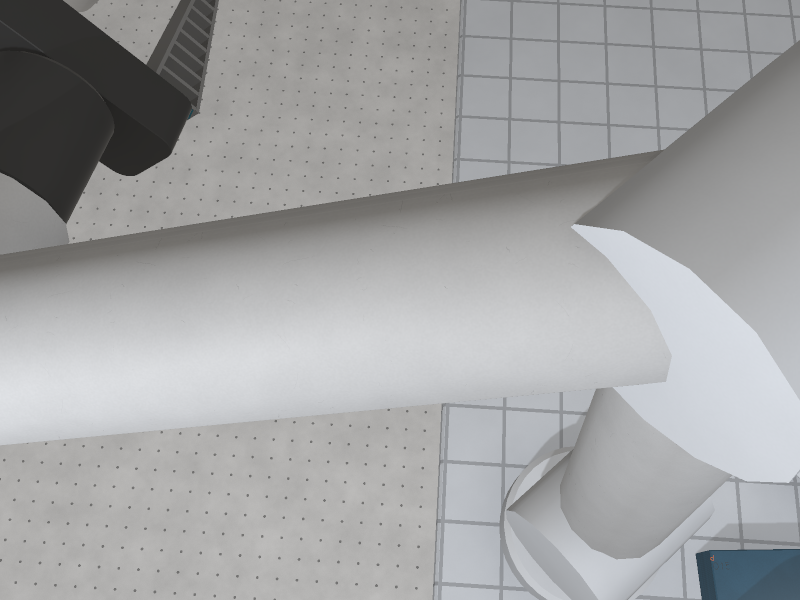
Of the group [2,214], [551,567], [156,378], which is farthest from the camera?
[551,567]

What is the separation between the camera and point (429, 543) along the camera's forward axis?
1.196 metres

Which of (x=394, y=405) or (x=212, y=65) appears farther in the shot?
(x=212, y=65)

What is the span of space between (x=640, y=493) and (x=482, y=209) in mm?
181

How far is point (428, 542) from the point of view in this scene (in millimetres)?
1197

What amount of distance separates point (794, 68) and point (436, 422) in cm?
107.3

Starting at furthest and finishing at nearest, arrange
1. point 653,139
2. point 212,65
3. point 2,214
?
point 212,65 → point 653,139 → point 2,214

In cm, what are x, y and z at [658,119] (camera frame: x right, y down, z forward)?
(22.4, -15.7, 72.6)

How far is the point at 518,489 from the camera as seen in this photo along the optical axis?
57.6cm

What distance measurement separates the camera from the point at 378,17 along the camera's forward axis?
1.533 meters

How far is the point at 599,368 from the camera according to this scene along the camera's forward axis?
219 mm

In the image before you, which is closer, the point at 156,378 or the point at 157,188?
the point at 156,378

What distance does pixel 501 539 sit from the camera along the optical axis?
58.8 centimetres

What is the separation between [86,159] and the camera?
34.0 centimetres

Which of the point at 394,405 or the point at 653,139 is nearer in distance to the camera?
the point at 394,405

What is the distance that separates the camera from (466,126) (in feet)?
2.369

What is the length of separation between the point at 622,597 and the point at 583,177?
0.332 meters

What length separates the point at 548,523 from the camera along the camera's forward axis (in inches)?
18.65

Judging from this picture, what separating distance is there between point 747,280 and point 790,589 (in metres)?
0.466

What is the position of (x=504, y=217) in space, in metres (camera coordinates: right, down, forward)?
(0.027, -0.021, 0.218)

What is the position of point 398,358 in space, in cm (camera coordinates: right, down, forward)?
(0.0, 1.6, 22.5)

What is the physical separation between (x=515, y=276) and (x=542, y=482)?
32.1 centimetres

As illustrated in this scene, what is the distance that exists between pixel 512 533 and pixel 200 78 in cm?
35.4
